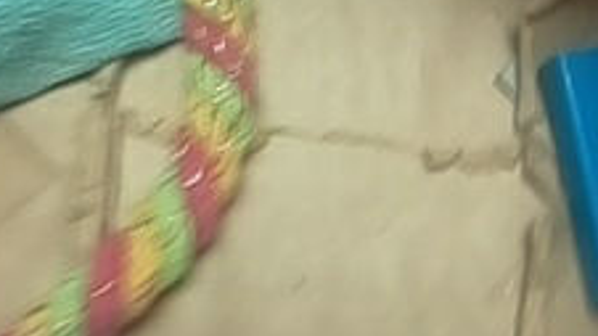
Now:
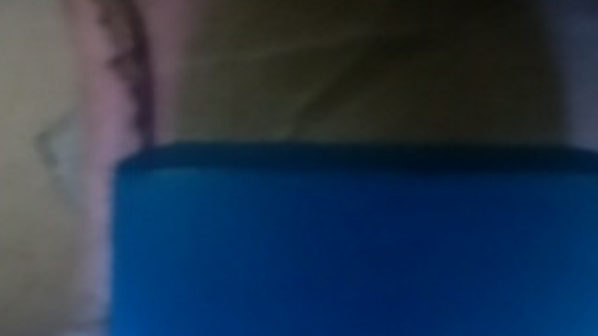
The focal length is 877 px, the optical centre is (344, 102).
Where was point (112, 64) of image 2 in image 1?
[507, 60]
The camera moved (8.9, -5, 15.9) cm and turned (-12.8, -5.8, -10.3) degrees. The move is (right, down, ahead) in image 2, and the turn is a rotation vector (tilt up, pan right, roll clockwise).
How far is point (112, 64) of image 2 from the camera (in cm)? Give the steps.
In image 1: (507, 60)
Lens distortion: small
Corrected for the turn = (507, 60) rotated by (12.8, 5.8, 10.3) degrees = (631, -104)
Parallax in x = 631 - 112 = 519 px
Pixels from centre = 631 - 344 = 287 px
Depth = (focal length * move right - pixels from centre * move ahead) / parallax = (877 * 8.9 - 287 * 15.9) / 519 = (7805.3 - 4563.3) / 519 = 3242 / 519 = 6.2 cm
